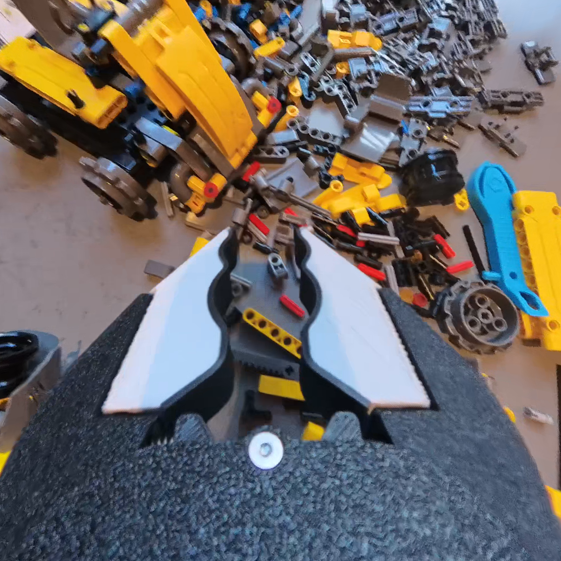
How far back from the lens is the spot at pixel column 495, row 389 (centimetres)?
Roughly 16.8 cm
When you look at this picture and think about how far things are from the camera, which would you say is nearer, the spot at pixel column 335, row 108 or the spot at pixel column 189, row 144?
The spot at pixel column 189, row 144
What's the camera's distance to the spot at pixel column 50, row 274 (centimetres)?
Roughly 16.5 cm
